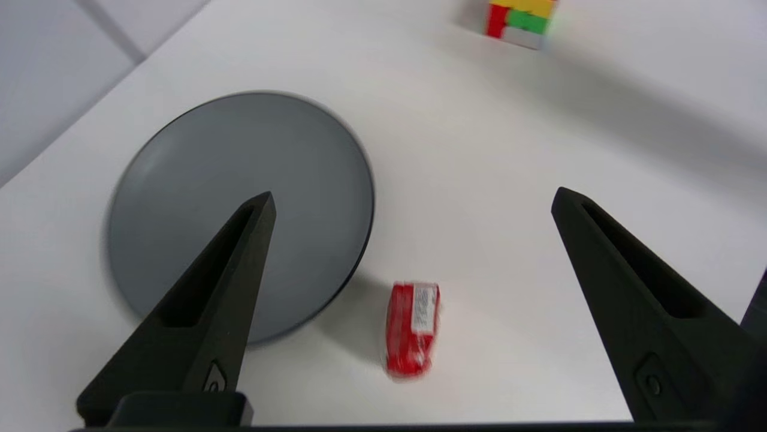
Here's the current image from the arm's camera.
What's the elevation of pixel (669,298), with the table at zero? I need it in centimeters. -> Measured up from the table, pixel (669,298) is at 21.4 cm.
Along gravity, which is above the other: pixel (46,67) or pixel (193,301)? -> The one that's higher is pixel (193,301).
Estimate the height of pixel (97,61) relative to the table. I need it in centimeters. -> Pixel (97,61) is 3.1 cm above the table.
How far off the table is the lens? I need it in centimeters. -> The lens's height over the table is 30.4 cm.
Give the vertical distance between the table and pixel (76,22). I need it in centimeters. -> Measured up from the table, pixel (76,22) is at 6.7 cm.
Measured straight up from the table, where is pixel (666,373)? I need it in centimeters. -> Pixel (666,373) is 21.9 cm above the table.
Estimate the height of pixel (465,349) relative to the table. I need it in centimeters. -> Relative to the table, the height of pixel (465,349) is 0.0 cm.
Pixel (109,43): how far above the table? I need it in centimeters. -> Measured up from the table, pixel (109,43) is at 3.7 cm.
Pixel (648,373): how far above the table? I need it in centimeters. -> Measured up from the table, pixel (648,373) is at 21.3 cm.
